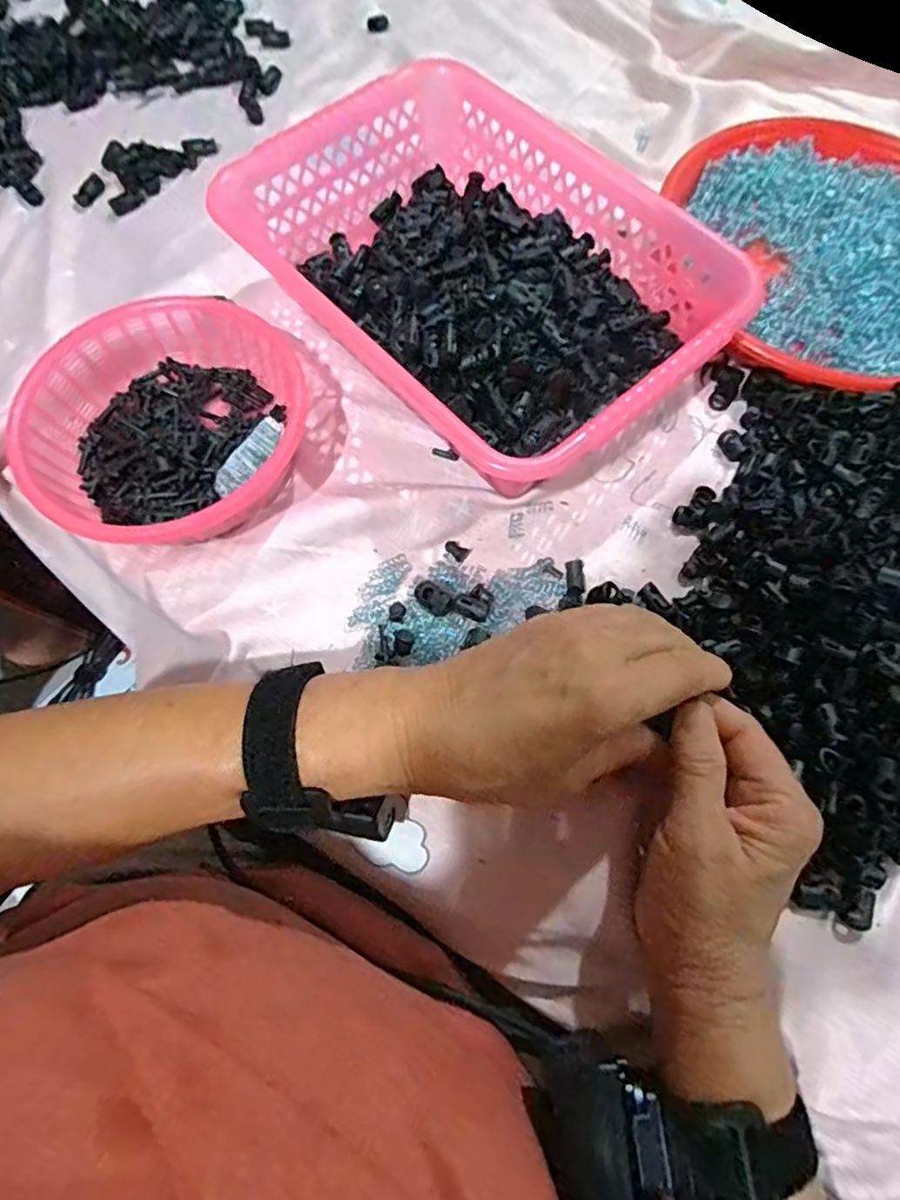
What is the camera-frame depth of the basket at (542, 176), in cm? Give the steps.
Edges: (321, 108), (648, 414)
Actual span across the view ≈ 30.1 cm
Apparent span = √((648 - 321)² + (414 - 108)²) = 448 px
Focal length ≈ 590 px
Distance from the camera = focal length · actual span / apparent span = 590 · 30.1 / 448 = 39.6 cm
